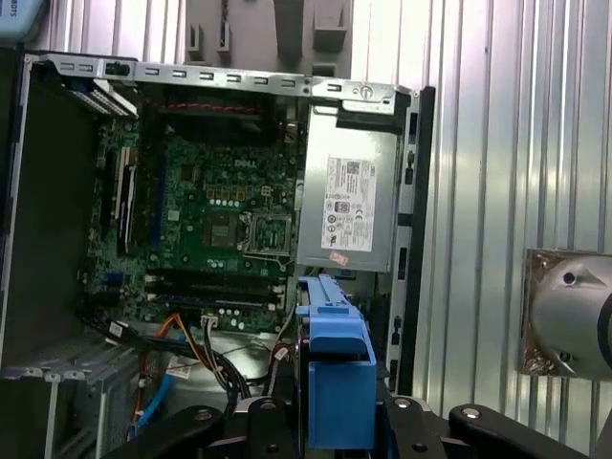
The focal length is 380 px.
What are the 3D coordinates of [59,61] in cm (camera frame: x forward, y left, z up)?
(30.3, 19.7, 13.9)

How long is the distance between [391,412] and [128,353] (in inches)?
13.95

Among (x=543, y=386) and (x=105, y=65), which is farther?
(x=543, y=386)

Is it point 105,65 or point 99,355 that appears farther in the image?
point 99,355

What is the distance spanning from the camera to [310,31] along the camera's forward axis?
47.7 cm

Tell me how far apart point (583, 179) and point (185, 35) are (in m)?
0.536

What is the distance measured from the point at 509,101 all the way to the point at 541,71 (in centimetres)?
6.1

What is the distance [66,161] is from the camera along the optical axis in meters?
0.389

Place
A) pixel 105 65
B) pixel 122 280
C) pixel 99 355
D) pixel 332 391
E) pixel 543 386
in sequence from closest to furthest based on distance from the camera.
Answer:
pixel 332 391, pixel 105 65, pixel 99 355, pixel 122 280, pixel 543 386

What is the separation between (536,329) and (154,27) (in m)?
0.615

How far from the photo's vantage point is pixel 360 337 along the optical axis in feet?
0.394

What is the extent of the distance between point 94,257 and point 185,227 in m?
0.114

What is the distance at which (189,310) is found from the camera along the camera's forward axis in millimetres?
446

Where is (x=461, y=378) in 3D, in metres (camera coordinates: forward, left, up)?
(0.480, -0.201, -0.184)

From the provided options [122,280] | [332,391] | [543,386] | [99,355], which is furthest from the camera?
[543,386]

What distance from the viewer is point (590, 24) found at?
494mm

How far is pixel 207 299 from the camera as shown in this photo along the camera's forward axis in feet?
1.463

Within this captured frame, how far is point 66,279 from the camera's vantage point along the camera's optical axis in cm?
41.0

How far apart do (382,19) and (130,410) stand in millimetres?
546

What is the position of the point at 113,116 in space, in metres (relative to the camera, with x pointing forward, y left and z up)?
(0.451, 0.228, 0.141)

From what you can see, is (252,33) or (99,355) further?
(252,33)

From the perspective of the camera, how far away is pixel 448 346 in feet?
1.578

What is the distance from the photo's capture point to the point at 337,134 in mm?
321
